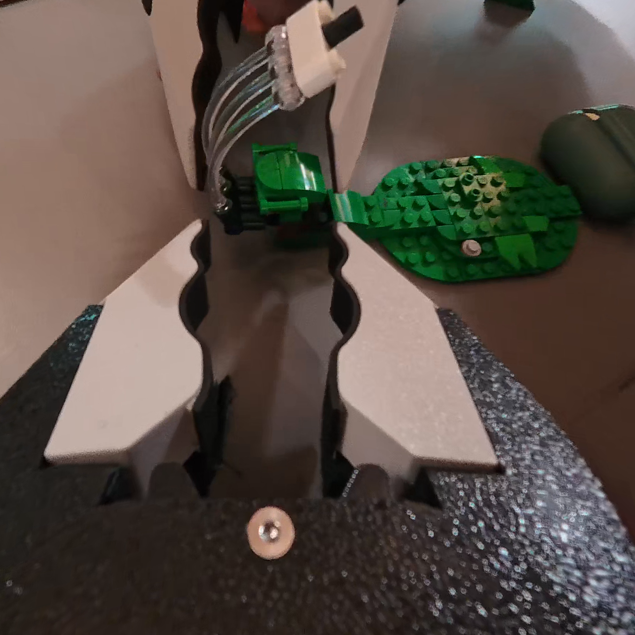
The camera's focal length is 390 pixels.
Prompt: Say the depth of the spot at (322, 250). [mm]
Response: 169

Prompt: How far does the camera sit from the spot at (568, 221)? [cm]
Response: 19.2

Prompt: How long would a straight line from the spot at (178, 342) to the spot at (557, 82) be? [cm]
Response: 26.5

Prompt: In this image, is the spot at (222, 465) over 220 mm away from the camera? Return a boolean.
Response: False

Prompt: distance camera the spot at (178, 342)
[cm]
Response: 8.1

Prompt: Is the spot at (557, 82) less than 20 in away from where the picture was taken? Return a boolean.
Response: True

